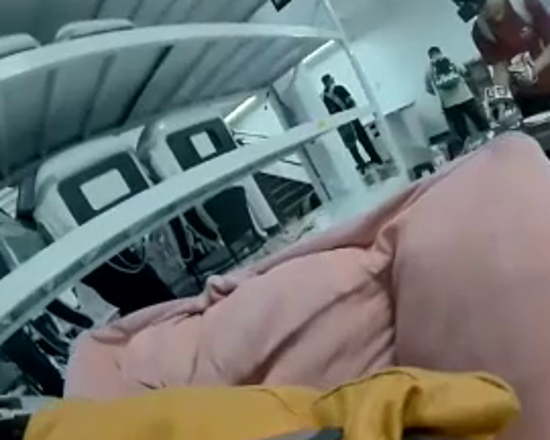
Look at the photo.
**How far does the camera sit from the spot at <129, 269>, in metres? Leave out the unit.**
1.22

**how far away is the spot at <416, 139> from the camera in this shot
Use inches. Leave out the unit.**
173

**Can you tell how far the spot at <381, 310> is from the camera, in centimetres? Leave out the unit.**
19

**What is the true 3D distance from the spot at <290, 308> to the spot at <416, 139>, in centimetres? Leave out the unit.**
487

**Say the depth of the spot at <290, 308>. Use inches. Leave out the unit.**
9

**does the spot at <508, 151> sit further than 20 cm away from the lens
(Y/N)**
N

